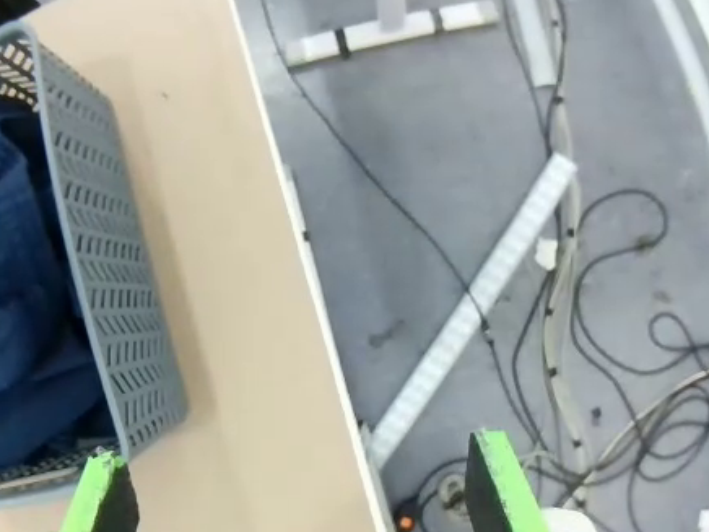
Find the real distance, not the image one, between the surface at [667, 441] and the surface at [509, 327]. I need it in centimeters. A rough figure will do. They're about 48 cm apart.
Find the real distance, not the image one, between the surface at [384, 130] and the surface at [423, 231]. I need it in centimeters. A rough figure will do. They're about 24 cm apart.
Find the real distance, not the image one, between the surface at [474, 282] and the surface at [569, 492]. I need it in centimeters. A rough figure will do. They're about 53 cm apart.
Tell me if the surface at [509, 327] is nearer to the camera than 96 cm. no
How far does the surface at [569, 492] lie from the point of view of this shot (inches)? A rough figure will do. About 48 in from the camera.
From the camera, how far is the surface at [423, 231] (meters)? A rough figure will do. It's roughly 1.30 m from the lens.
